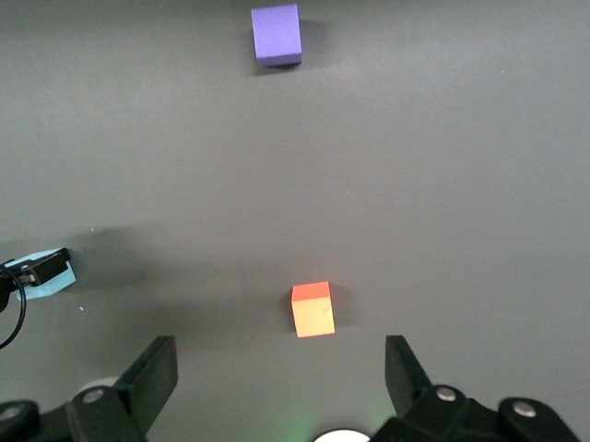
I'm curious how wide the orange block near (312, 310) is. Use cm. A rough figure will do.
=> About 6 cm across.
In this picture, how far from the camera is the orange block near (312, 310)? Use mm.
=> Close to 556 mm.
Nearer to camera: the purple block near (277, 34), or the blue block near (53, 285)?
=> The purple block is in front.
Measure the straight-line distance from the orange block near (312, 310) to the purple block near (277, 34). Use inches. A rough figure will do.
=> I'd say 16 in.
